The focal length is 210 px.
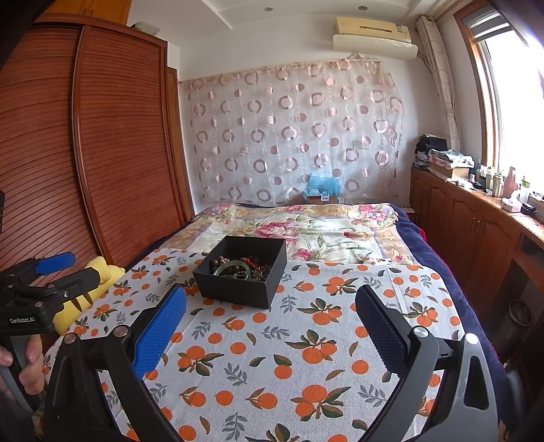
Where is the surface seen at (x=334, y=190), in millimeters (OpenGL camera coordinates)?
(626, 381, -1976)

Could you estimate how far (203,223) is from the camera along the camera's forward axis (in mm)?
1328

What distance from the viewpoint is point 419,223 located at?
1679mm

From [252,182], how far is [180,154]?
889mm

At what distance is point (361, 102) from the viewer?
162.7 centimetres

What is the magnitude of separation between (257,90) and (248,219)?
137.7 cm

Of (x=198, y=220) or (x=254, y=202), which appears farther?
(x=254, y=202)

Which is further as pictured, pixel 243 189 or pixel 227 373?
pixel 243 189

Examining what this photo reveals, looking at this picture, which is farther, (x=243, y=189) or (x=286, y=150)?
(x=243, y=189)

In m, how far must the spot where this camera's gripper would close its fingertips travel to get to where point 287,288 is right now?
0.230

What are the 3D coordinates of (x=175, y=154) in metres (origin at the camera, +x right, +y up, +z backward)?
(-0.673, 0.530, -1.303)

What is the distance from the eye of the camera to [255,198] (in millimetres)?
2275

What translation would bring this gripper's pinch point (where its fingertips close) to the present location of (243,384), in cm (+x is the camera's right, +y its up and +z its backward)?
(-3.4, -14.6, -6.7)

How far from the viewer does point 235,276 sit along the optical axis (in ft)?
1.204

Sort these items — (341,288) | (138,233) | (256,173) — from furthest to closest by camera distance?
(256,173) → (138,233) → (341,288)

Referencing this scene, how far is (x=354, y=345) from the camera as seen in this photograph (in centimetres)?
22.6

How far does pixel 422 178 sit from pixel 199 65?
8.701ft

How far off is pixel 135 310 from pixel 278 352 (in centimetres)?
27.4

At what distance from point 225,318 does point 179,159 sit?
2214 millimetres

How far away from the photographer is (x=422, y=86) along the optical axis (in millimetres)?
1354

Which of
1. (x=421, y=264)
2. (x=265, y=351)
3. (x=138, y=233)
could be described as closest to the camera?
(x=265, y=351)

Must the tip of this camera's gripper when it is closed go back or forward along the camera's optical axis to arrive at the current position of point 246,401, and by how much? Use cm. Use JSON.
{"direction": "forward", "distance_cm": 4.6}

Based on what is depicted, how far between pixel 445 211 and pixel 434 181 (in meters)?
0.301

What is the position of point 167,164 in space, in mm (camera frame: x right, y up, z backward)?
(-695, 434, -1233)

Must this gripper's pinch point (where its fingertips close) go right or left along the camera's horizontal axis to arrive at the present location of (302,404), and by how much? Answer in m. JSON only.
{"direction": "right", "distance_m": 0.033}

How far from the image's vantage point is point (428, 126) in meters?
1.522

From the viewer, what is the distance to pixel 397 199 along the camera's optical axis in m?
1.922
